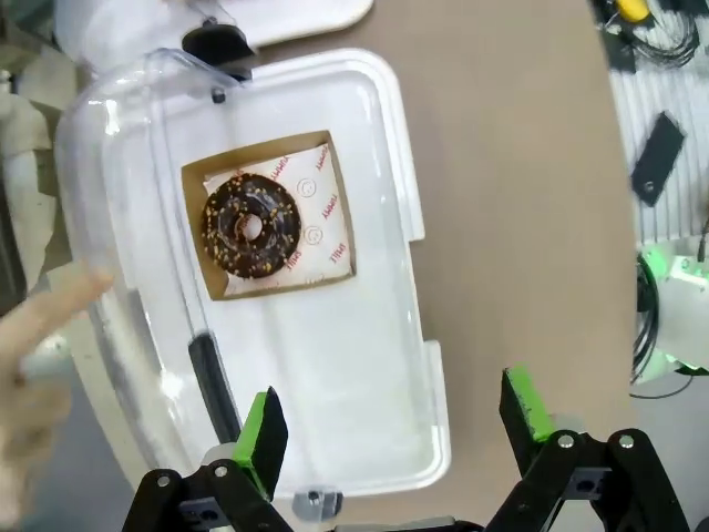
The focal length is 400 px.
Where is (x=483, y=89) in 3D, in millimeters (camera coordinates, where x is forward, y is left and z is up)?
(346, -126, 175)

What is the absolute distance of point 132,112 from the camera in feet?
0.61

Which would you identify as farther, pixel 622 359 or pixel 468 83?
pixel 622 359

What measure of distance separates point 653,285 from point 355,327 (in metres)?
0.46

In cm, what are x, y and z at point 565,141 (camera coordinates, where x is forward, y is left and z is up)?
(35.1, -21.4, 13.1)

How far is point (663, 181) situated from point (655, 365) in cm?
30.3

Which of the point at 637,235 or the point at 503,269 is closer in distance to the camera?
the point at 503,269

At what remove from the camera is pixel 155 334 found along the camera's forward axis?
40.2 centimetres

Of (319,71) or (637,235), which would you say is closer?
(319,71)

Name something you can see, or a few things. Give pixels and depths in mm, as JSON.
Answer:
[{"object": "chocolate donut", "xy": [252, 225], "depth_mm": 353}]

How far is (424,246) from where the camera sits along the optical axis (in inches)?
14.93

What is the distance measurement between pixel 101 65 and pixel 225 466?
0.44 meters

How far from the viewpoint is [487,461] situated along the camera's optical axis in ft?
1.41

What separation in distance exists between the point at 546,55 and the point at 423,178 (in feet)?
0.62

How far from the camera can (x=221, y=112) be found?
346mm

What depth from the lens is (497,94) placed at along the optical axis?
0.35 metres

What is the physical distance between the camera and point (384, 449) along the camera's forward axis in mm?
418

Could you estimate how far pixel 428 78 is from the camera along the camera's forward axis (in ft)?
1.14
